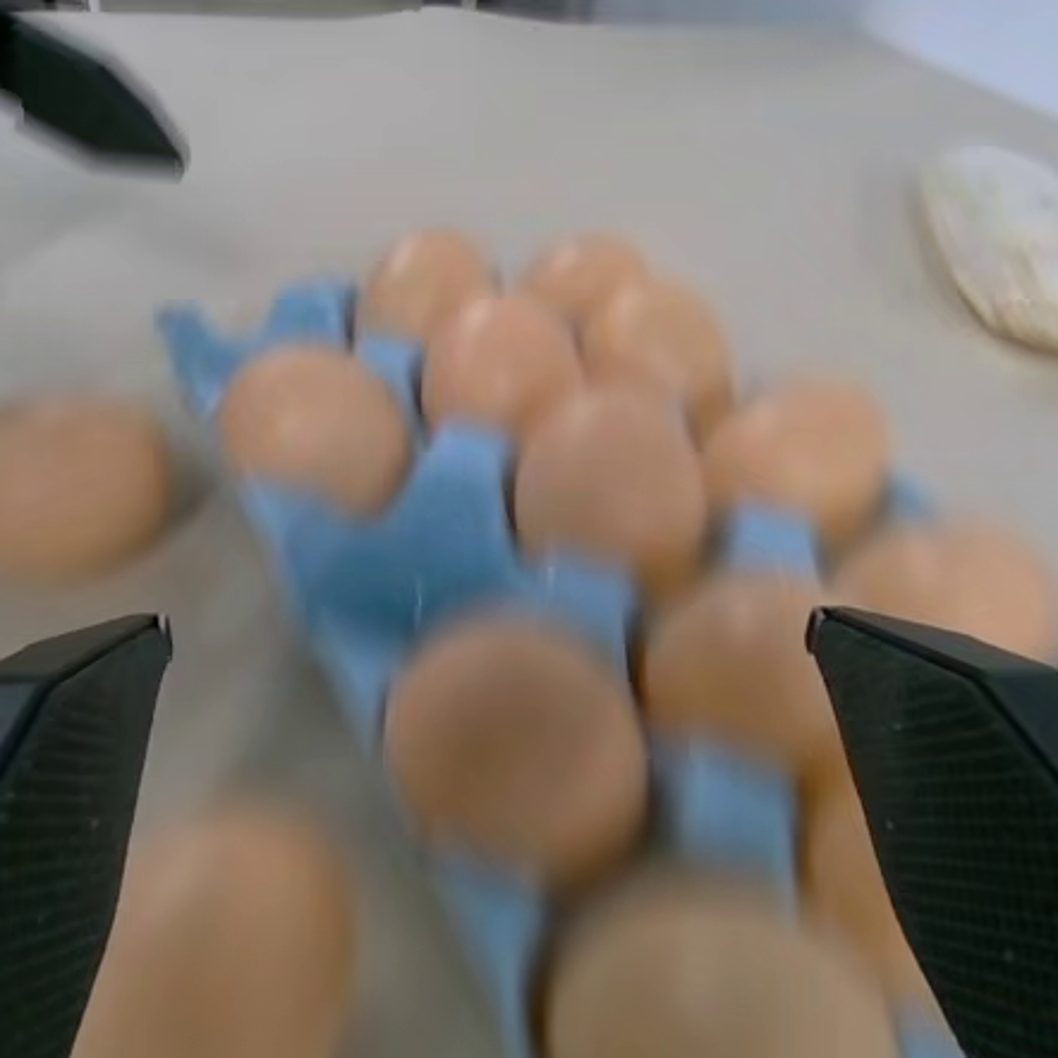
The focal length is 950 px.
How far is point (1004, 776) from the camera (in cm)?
7.0
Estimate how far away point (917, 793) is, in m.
0.082
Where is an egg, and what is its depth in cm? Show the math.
Position in the image: (515, 752)
Endpoints: (388, 693), (644, 795)
Size in the image = sqrt((644 - 388)**2 + (795 - 693)**2) = 276 px
True size ~ 4.5 cm
Depth = focal length * true size / size in the image = 950 * 4.5 / 276 = 15.5 cm
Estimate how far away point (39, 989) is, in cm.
6.8
